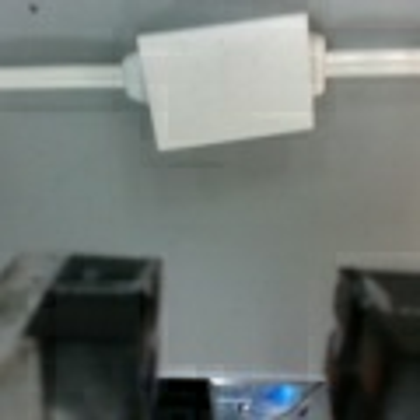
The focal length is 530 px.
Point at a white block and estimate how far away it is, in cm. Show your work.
Location: (222, 82)
Opposite edges: (149, 94), (309, 71)
Size in pixels = sqrt((309 - 149)^2 + (94 - 71)^2) = 162 px
Physical size: about 4.4 cm
Distance from the camera = focal length * physical size / size in pixels = 530 * 4.4 / 162 = 14.4 cm
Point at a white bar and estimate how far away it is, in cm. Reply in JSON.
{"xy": [386, 64], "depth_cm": 14.8}
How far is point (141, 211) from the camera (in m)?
0.193
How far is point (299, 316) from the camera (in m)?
0.207
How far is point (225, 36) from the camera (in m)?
0.136
